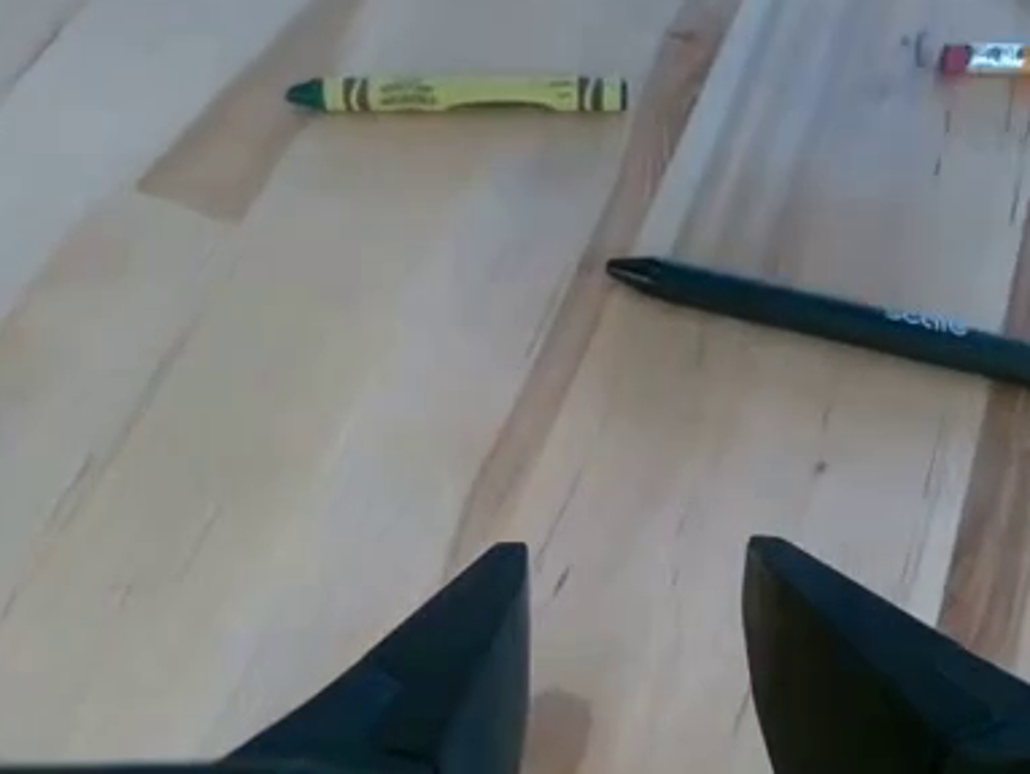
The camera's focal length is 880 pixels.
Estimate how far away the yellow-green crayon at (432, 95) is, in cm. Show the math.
Real size ≈ 9.0 cm
Edge pixels: (284, 95), (626, 95)
Size in pixels = 626 - 284 = 342 px
Depth = focal length * real size / size in pixels = 880 * 9.0 / 342 = 23.2 cm
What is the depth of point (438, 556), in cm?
18.2
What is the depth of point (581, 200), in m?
0.22
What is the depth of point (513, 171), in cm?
22.4
